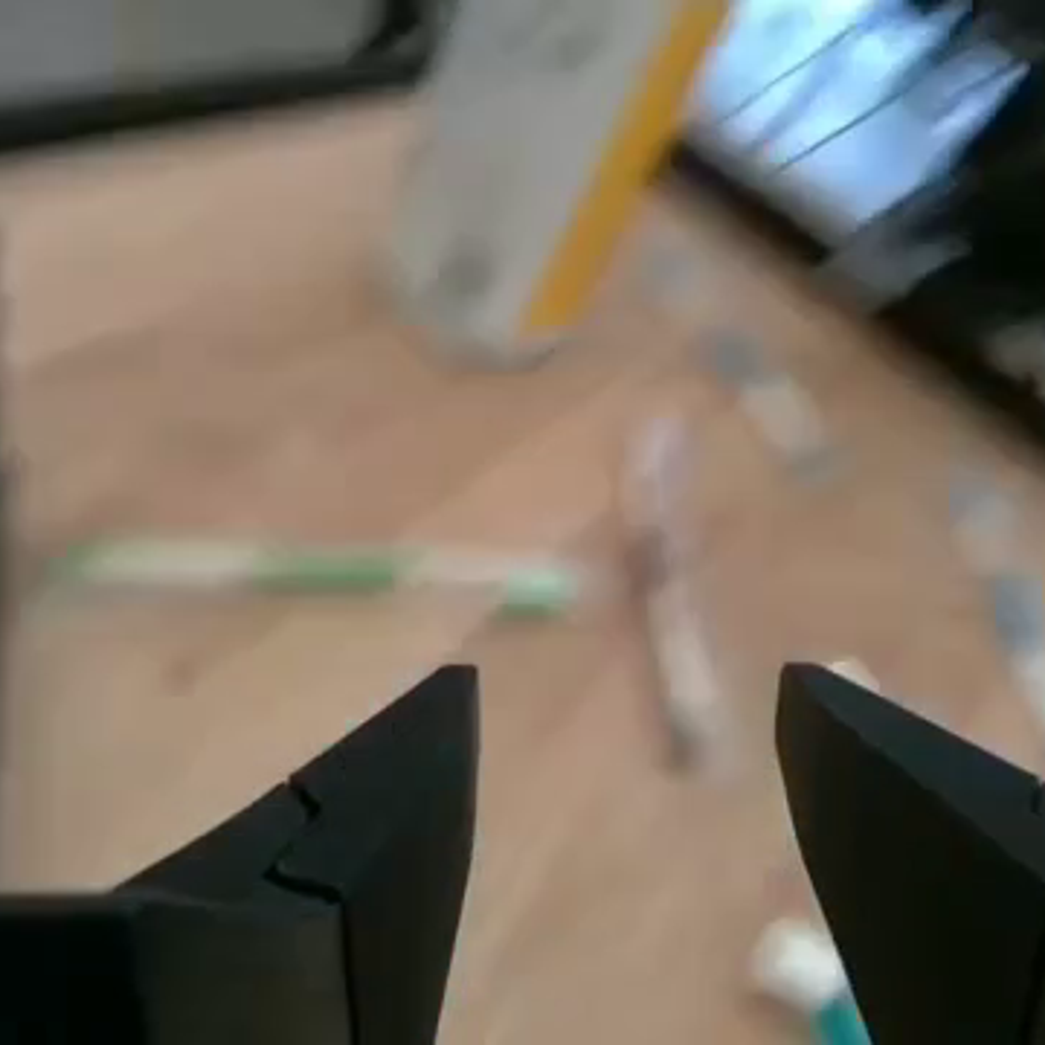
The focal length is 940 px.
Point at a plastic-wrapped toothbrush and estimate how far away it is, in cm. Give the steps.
Pixel: (155, 564)
Opposite edges: (72, 552), (578, 590)
Apparent size = √((578 − 72)² + (590 − 552)²) = 507 px
Real size ≈ 18.1 cm
Depth = focal length × real size / apparent size = 940 × 18.1 / 507 = 33.6 cm
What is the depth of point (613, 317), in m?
0.526
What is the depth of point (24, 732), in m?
0.261
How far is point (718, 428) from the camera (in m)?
0.496
